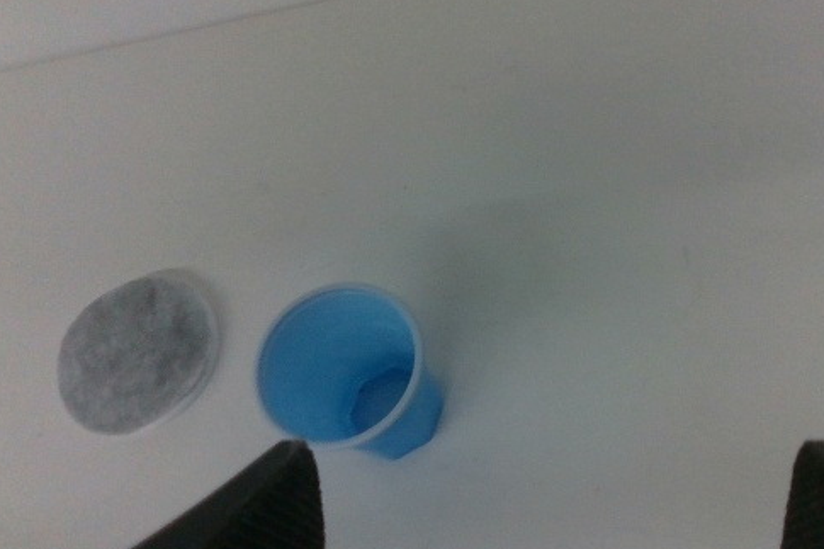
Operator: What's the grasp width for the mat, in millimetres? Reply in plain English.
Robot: To grasp the mat, the gripper must open about 91 millimeters.
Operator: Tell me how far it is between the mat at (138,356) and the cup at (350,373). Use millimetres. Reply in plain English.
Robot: A straight line from the mat to the cup would be 132 millimeters long.
